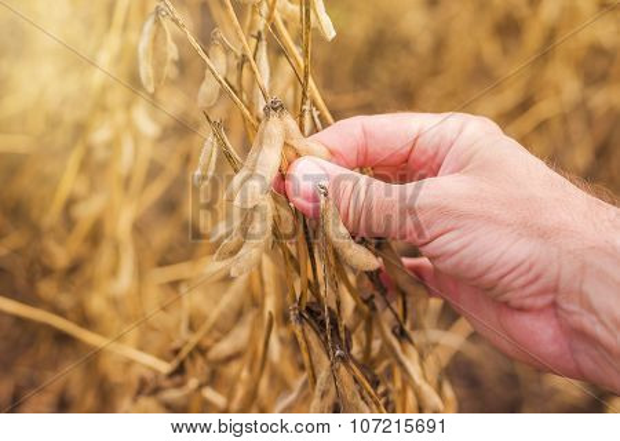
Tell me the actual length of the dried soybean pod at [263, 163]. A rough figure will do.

43 mm

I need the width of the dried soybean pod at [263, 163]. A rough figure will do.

11 mm

